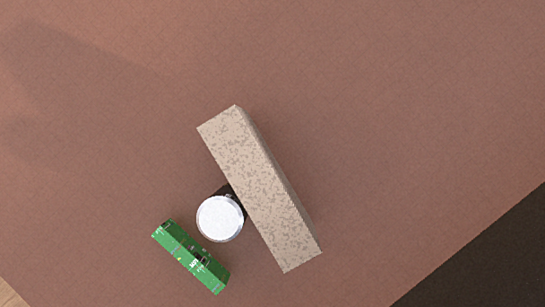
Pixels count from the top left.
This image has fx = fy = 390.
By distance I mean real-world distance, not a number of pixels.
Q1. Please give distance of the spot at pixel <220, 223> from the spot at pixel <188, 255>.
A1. Approx. 12.3 cm.

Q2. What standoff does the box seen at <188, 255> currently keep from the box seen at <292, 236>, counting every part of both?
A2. Approx. 9.4 cm.

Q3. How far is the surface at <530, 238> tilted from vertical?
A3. Approx. 0°.

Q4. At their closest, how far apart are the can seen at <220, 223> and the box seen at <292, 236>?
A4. Approx. 0.5 cm.

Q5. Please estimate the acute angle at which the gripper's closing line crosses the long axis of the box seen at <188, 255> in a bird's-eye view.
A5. Approx. 45°.

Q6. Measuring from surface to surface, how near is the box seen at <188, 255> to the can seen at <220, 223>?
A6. Approx. 5.9 cm.

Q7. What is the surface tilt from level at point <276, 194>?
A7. Approx. 0°.

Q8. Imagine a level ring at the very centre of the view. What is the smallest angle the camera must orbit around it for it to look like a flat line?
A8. Approx. 86°.

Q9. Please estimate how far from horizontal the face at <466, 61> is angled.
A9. Approx. 0°.

